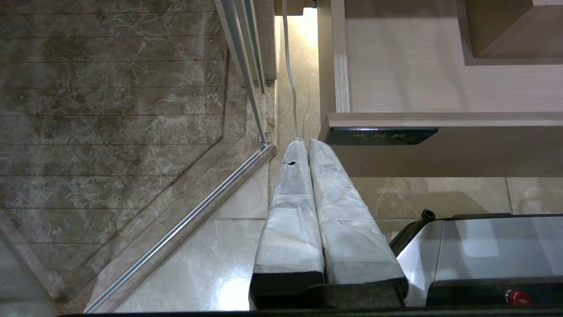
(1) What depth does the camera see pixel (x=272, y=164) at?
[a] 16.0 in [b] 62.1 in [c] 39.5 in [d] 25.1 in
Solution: d
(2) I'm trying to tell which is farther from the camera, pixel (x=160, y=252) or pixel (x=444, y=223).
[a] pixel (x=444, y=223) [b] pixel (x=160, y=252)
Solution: b
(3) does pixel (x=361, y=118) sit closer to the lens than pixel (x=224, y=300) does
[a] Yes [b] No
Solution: a
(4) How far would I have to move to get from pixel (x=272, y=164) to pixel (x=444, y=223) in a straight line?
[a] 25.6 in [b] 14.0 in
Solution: b
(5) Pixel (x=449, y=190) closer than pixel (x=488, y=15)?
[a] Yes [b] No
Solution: b
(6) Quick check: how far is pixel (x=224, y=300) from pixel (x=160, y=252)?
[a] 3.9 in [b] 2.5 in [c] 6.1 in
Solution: c
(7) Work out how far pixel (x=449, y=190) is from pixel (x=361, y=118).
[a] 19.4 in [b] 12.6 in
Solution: a
